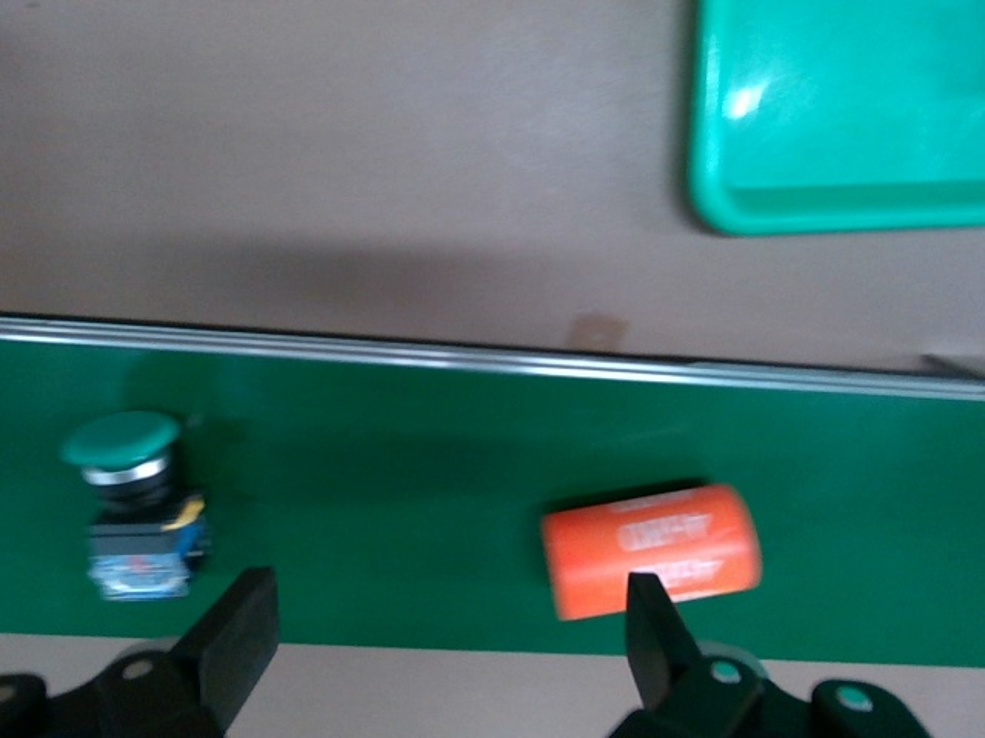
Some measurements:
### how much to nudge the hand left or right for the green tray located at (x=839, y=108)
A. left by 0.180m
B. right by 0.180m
B. right by 0.180m

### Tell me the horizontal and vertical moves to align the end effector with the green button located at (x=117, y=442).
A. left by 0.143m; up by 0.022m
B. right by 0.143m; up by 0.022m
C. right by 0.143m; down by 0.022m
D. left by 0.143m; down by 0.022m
A. left by 0.143m; up by 0.022m

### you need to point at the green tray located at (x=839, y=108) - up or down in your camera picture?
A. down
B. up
B. up

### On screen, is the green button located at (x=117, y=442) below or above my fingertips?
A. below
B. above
B. above

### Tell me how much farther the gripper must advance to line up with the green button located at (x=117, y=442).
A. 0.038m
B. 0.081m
B. 0.081m

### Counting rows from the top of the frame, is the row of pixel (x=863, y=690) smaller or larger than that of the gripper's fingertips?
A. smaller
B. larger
B. larger

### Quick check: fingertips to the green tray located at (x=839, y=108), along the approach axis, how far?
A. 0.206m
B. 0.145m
B. 0.145m

